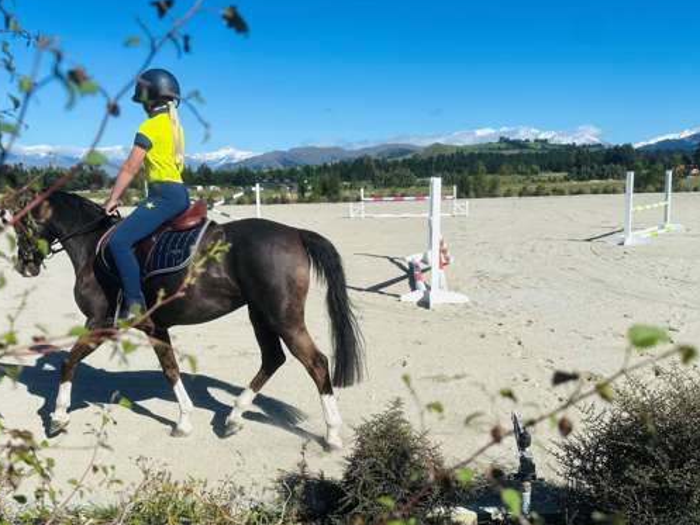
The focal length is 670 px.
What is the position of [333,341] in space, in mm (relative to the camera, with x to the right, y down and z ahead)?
(-122, 568, 4831)

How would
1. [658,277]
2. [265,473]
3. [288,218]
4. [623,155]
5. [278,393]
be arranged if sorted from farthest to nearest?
1. [623,155]
2. [288,218]
3. [658,277]
4. [278,393]
5. [265,473]

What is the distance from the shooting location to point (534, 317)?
319 inches

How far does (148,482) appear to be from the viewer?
119 inches

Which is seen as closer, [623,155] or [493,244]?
[493,244]

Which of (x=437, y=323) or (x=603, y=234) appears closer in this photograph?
(x=437, y=323)

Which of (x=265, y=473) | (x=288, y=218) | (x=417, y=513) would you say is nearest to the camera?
(x=417, y=513)

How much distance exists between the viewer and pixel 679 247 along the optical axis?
1357 centimetres

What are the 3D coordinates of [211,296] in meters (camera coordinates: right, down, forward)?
(-0.98, 0.24, 4.74)

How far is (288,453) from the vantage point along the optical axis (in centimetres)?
444

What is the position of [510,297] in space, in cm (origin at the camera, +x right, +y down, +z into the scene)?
(221, 49, 927)

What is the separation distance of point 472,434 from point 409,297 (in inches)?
177

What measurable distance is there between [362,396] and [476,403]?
3.07ft

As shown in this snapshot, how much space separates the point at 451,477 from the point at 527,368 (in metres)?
5.15

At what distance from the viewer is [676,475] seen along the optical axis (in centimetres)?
273

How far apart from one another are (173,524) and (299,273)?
6.70 feet

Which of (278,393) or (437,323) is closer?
(278,393)

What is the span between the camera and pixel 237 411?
482 centimetres

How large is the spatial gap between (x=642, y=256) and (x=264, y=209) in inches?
735

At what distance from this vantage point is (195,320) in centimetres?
488

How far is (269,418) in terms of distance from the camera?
5124 millimetres

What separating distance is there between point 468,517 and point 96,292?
121 inches

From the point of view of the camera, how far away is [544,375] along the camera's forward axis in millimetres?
5945
